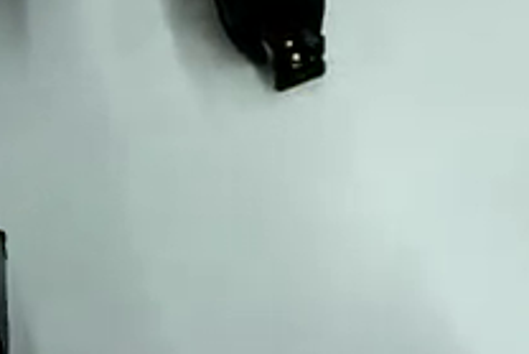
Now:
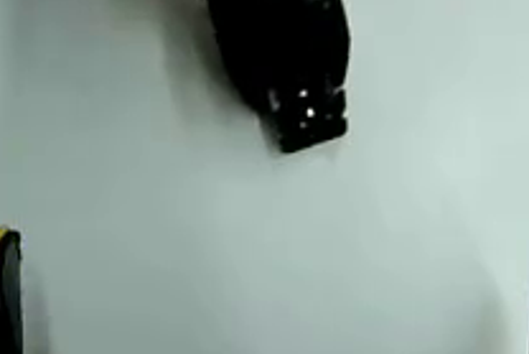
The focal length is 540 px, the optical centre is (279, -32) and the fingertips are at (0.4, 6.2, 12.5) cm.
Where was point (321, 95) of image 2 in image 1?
[302, 43]
